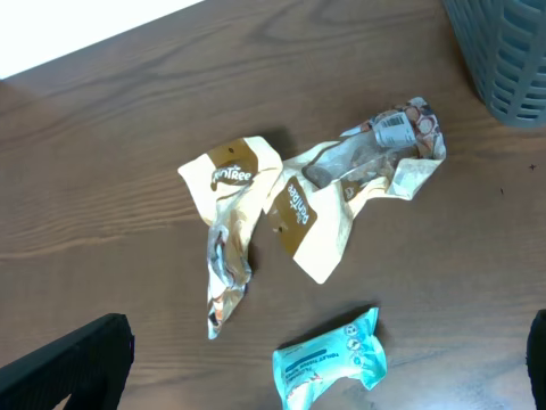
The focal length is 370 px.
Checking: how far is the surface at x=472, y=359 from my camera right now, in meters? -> Roughly 0.332 m.
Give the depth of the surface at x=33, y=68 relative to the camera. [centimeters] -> Roughly 71.2 cm.
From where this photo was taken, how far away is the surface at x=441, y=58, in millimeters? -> Roughly 414 mm.
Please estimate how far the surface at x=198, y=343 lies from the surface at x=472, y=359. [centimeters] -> Roughly 30.1 cm.
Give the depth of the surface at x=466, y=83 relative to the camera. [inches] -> Roughly 15.6 in.
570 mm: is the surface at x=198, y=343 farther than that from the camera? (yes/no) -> No.
